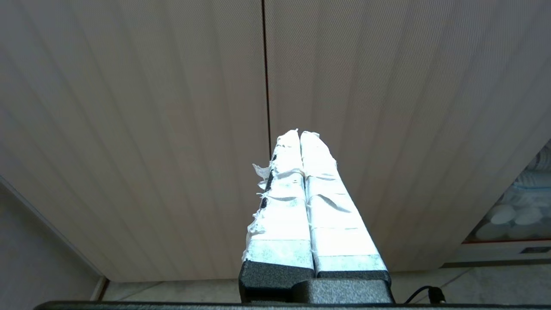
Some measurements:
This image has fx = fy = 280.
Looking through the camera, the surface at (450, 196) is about 49.9 cm away.
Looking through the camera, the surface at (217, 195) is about 47.5 cm away.
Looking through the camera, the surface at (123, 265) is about 66.0 cm away.
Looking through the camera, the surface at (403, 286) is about 73.2 cm away.
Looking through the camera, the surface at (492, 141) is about 40.9 cm away.
